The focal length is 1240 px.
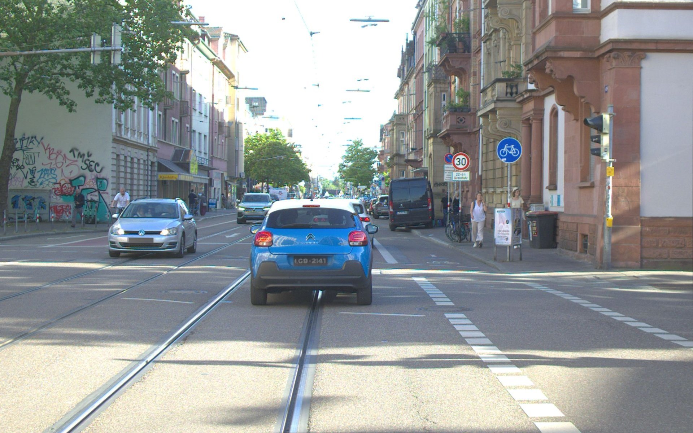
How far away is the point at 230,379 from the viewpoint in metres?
10.4

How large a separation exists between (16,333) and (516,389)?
244 inches

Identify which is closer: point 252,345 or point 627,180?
point 252,345

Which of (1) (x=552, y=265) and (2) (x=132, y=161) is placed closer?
(1) (x=552, y=265)

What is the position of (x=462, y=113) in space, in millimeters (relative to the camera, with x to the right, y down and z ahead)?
(5627, -4623, 58636)

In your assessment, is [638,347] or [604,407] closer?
[604,407]

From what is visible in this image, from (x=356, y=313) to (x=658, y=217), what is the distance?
12358mm

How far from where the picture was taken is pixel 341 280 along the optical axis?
641 inches

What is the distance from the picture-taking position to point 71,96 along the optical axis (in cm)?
6227

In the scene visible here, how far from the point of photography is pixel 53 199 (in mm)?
61829

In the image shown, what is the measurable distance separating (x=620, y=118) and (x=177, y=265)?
32.2 feet

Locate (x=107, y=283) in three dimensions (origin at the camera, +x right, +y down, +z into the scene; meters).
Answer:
(-3.92, 1.18, 20.48)

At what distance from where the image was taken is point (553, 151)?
3867 cm

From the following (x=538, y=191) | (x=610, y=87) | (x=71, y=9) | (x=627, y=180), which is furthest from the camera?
(x=71, y=9)

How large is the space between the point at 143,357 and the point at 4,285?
9061mm

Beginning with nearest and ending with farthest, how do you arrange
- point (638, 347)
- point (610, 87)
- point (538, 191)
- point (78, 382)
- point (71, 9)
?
1. point (78, 382)
2. point (638, 347)
3. point (610, 87)
4. point (538, 191)
5. point (71, 9)

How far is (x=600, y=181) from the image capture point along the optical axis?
30.2 metres

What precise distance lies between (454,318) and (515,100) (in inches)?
1069

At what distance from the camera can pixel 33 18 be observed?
51.4 meters

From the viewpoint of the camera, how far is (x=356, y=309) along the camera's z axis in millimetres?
16722

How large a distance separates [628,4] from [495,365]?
16941 mm

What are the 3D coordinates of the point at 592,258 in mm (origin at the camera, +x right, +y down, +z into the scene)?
(5891, 1100, 29375)

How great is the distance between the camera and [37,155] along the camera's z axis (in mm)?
62295
